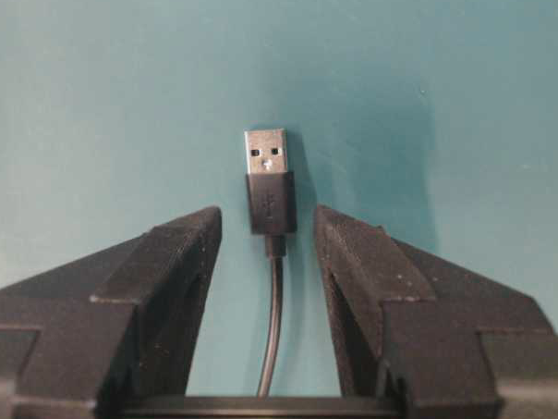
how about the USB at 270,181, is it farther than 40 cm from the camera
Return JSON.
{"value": false}
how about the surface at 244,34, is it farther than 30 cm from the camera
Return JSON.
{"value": false}
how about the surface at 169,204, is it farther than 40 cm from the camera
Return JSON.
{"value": false}
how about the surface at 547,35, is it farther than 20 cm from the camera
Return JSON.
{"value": false}
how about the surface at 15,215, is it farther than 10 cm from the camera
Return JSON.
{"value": true}
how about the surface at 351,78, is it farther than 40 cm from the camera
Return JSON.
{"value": false}
